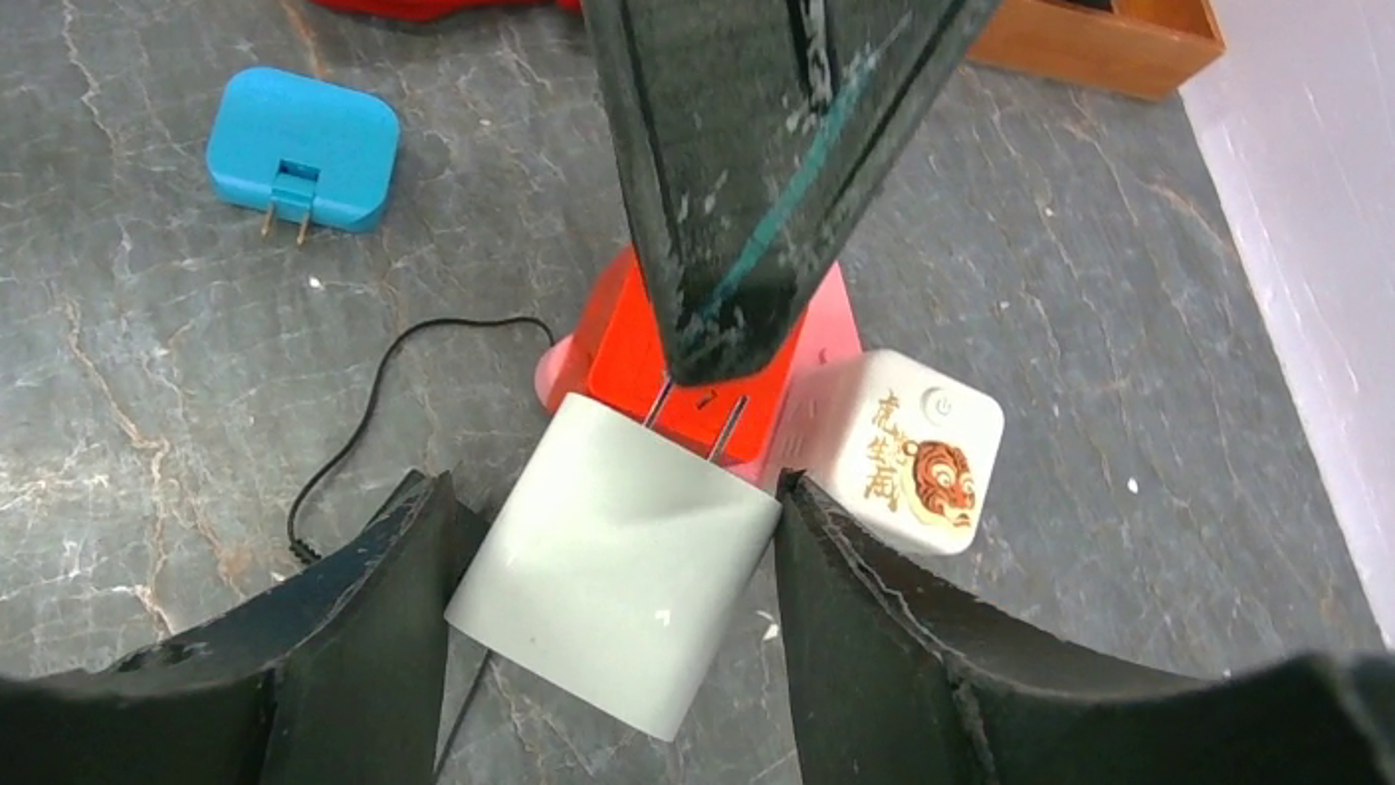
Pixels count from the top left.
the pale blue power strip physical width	0.065 m
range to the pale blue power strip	0.322 m
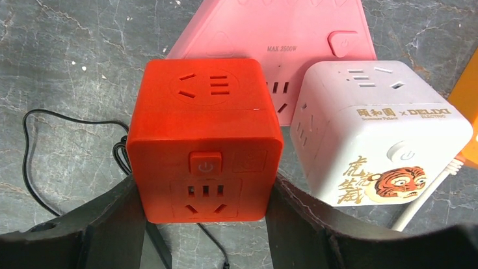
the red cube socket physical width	0.054 m
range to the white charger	0.107 m
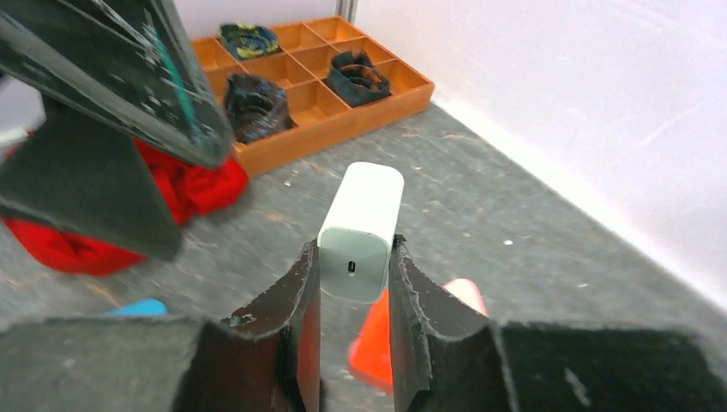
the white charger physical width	0.025 m
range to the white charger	0.133 m
